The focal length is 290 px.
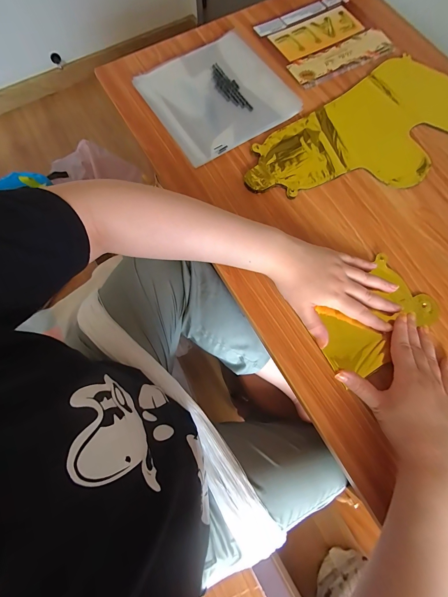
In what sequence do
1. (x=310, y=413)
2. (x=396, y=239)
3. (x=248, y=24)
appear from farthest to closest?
(x=248, y=24) → (x=396, y=239) → (x=310, y=413)

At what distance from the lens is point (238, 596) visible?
1.879ft

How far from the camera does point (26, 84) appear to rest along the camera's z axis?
1.364 meters

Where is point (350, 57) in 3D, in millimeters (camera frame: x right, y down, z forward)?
(219, -418, 486)

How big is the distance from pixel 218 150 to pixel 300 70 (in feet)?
0.712

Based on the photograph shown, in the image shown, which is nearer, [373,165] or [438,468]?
[438,468]

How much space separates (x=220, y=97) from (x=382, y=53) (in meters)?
0.296

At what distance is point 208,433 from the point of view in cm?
51.4

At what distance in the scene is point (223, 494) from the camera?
18.69 inches

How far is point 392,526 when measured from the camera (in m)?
0.283

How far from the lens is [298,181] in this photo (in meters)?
0.423

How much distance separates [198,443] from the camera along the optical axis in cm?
42.9

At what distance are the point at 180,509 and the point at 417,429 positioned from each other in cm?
24.4

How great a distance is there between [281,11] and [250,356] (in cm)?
65.1

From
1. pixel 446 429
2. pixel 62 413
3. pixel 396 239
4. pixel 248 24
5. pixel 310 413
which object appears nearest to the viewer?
pixel 62 413

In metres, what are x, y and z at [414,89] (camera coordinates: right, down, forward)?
(0.317, -0.348, 0.467)

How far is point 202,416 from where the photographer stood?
52.7cm

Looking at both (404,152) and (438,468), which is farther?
(404,152)

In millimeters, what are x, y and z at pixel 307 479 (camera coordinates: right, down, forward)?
(149, 322, 518)

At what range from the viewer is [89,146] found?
1009 millimetres

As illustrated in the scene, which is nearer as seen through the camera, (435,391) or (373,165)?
(435,391)

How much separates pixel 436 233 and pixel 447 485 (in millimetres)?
314

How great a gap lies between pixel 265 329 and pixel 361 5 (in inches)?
25.69
